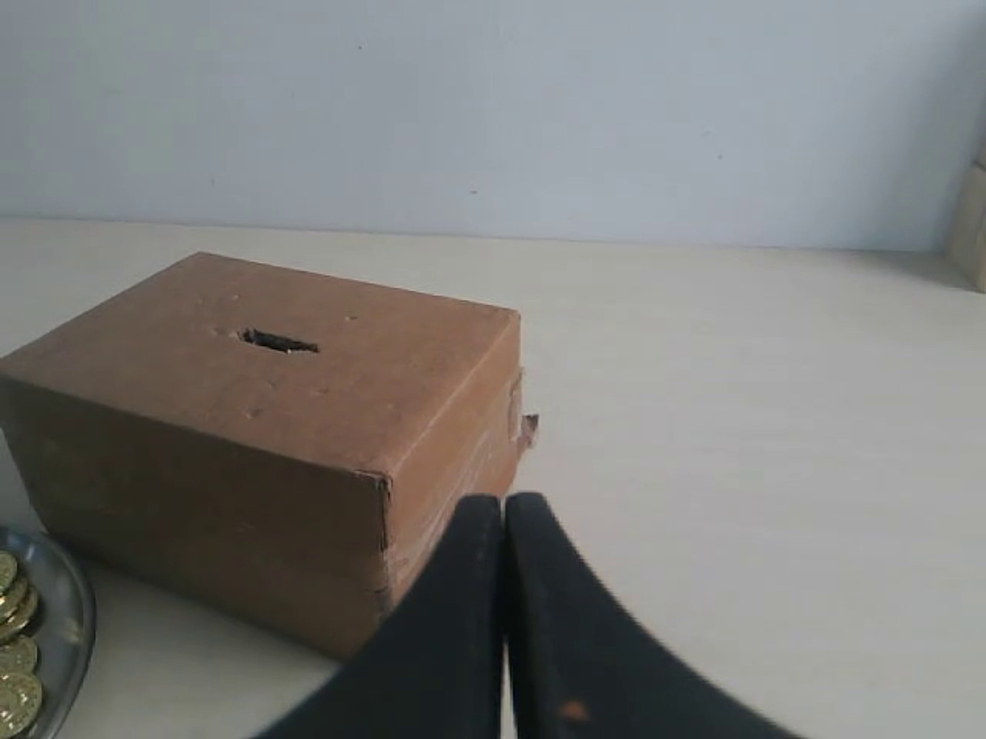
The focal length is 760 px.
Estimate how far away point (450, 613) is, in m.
0.08
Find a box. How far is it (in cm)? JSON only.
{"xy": [258, 438], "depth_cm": 28.1}
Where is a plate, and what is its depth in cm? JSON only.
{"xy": [63, 627], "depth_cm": 33.0}
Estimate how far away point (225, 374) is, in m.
0.32
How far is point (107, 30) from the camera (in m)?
0.66
